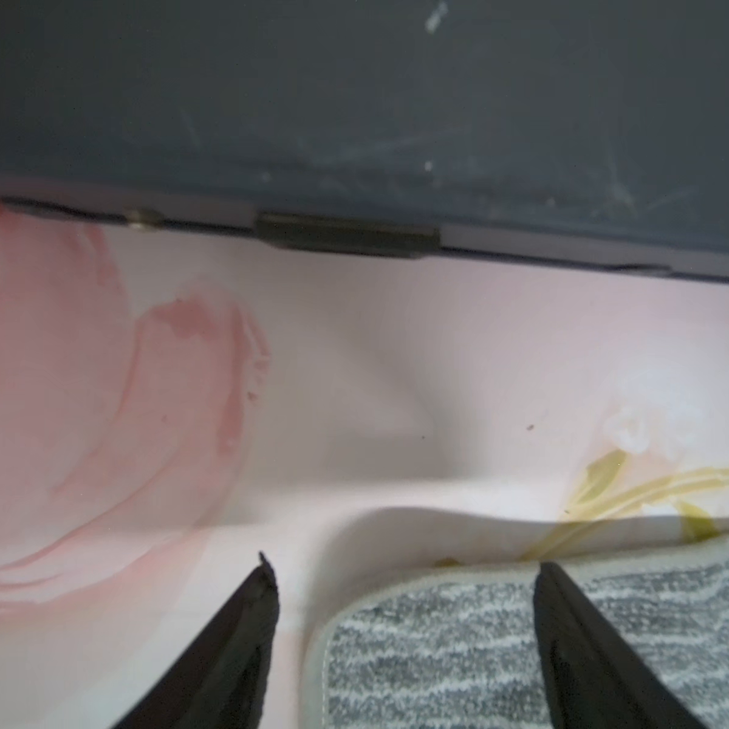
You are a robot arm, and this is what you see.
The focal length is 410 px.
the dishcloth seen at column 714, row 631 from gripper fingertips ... 0.123 m
